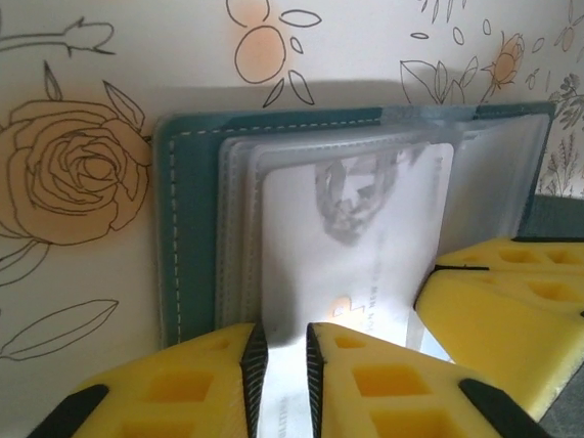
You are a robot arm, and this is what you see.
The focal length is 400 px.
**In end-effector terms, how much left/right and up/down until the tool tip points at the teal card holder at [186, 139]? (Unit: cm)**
Adjust 1.9 cm left and 4.8 cm up.

